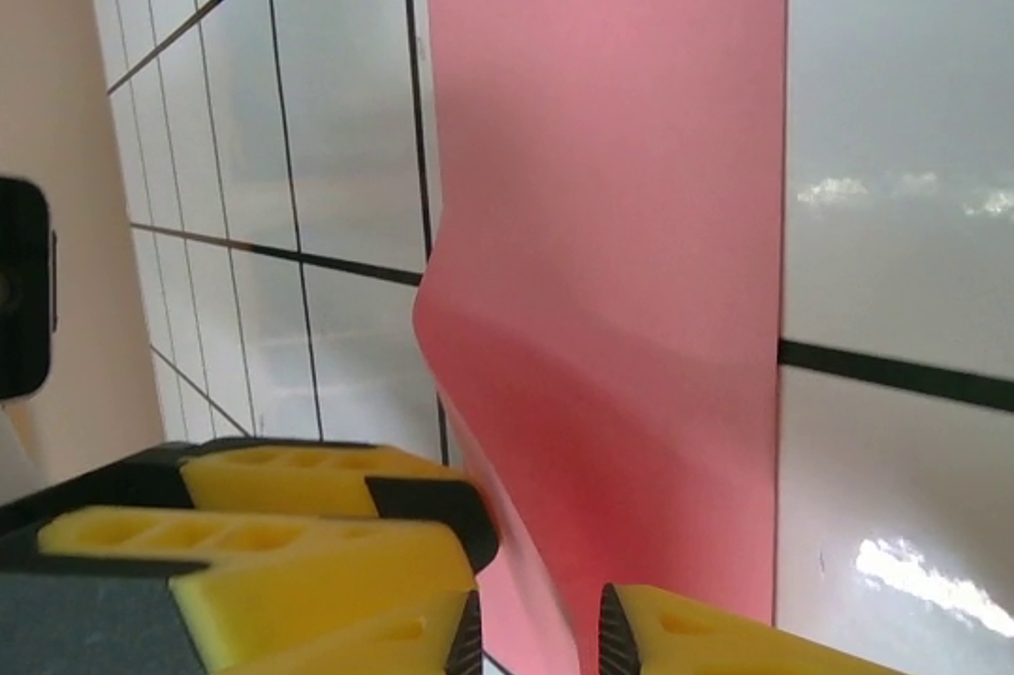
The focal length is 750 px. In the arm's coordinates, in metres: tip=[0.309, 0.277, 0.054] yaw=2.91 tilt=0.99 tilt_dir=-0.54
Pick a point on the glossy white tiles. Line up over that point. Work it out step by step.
Glossy white tiles: pixel (950, 140)
Going straight down, the gripper lands at: (759, 537)
Gap right in the picture ≈ 0.025 m
Gap up in the picture ≈ 0.058 m
Picture right, in the arm's axes = (cos(yaw), sin(yaw)) = (cos(2.91), sin(2.91)) = (-0.973, 0.230)
Picture up, in the arm's axes = (-sin(yaw), cos(yaw)) = (-0.230, -0.973)
Move = gap right * picture right + gap up * picture up = 0.025 * (-0.973, 0.230) + 0.058 * (-0.230, -0.973) = (-0.038, -0.051) m
Goal = tip + move = (0.309, 0.277) + (-0.038, -0.051) = (0.271, 0.226) m
Length of the move = sqrt((-0.038)^2 + (-0.051)^2) = 0.064 m
Lined up already (within 0.02 m)? 0.064 >= 0.02, so no
